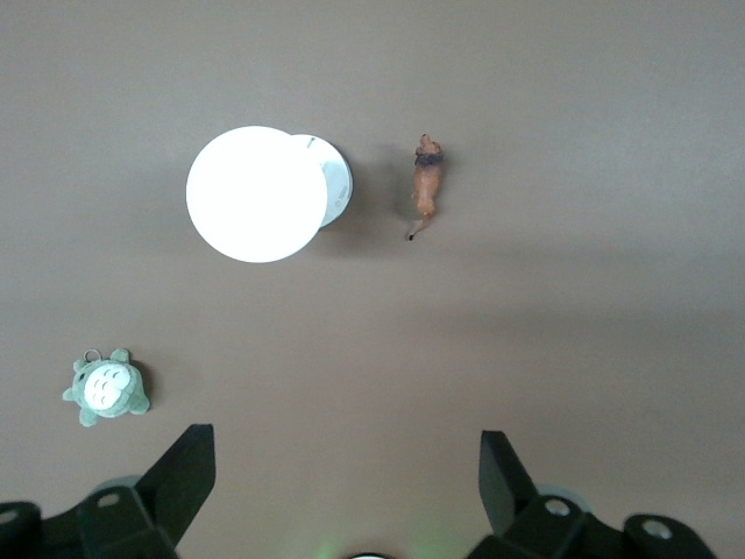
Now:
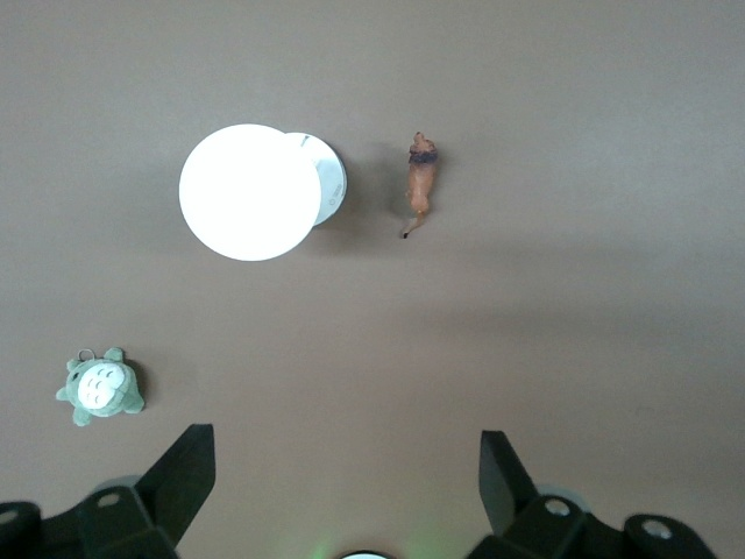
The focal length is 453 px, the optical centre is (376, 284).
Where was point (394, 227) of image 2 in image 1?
[399, 229]
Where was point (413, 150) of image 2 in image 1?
[419, 152]
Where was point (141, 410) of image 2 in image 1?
[146, 411]
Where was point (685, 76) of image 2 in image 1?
[693, 77]
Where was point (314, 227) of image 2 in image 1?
[321, 229]
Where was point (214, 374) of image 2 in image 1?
[220, 375]
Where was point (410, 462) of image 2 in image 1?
[415, 465]
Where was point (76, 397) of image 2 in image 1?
[82, 398]
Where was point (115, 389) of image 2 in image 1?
[121, 390]
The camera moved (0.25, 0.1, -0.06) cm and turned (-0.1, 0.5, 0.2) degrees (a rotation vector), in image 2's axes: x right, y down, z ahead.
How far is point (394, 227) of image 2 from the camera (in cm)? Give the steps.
Match in image 1: (399, 229)
Lens distortion: small
With the camera's turn undone = (399, 229) rotated by (0.1, -0.5, -0.2) degrees = (395, 228)
Parallax in x = 395 − 394 = 1 px, too small to triangulate
Depth ≈ 60.4 cm
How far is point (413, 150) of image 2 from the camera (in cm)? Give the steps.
Match in image 1: (419, 152)
Lens distortion: small
With the camera's turn undone = (419, 152) rotated by (0.1, -0.5, -0.2) degrees = (415, 151)
Parallax in x = 415 − 413 = 2 px, too small to triangulate
Depth ≈ 51.8 cm
